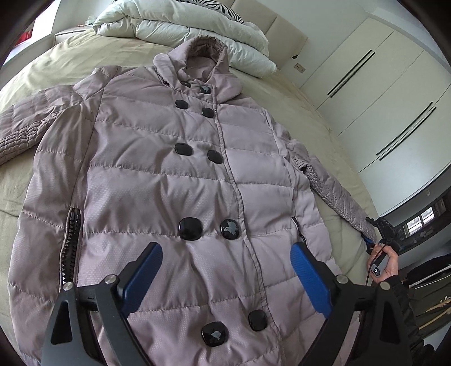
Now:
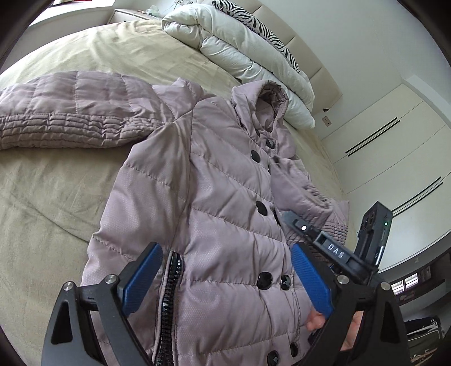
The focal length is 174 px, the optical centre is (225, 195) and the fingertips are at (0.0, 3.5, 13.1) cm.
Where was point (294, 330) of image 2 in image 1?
[251, 293]
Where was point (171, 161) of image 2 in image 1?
[66, 133]
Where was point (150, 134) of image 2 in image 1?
[54, 121]
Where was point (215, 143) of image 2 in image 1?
[124, 105]
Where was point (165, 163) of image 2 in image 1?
[62, 137]
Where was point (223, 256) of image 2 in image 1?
[113, 201]
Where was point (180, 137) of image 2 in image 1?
[81, 113]
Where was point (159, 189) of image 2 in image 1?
[57, 158]
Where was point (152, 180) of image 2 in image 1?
[53, 154]
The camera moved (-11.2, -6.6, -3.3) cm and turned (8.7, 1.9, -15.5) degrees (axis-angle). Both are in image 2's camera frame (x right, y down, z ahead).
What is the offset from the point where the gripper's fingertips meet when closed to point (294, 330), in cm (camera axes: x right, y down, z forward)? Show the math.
Match in image 1: (251, 293)
Lens distortion: too large to triangulate
Estimated depth ≈ 18.4 cm
Right of the camera ≈ 10.3 cm
Down from the camera ≈ 20.2 cm
Offset = (right, down, depth) - fingertips = (10.3, 20.2, 18.4) - (0.0, 3.5, 13.1) = (10.3, 16.7, 5.3) cm
Would closing now pinch that exact spot? no
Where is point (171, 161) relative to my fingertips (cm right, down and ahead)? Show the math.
Match in image 1: (66, 133)
Lens distortion: too large to triangulate
Estimated depth ≈ 17.1 cm
Right of the camera ≈ -5.6 cm
Down from the camera ≈ -3.5 cm
Offset = (right, down, depth) - fingertips = (-5.6, -3.5, 17.1) - (0.0, 3.5, 13.1) = (-5.6, -7.0, 4.0) cm
Would closing now pinch that exact spot? no
